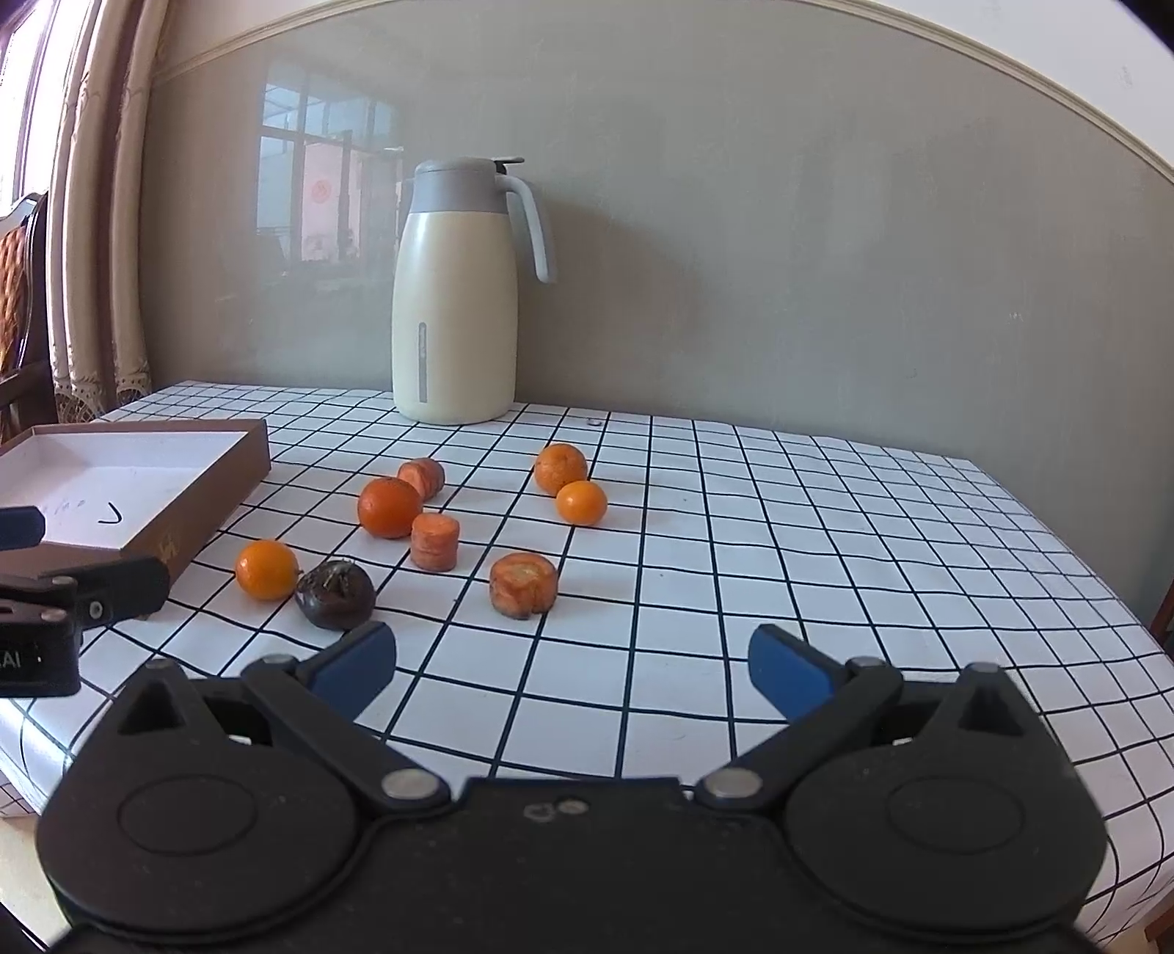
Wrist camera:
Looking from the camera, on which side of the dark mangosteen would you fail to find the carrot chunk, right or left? left
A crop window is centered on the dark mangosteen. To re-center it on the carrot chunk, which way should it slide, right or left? right
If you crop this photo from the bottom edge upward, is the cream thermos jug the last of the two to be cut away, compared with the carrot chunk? yes
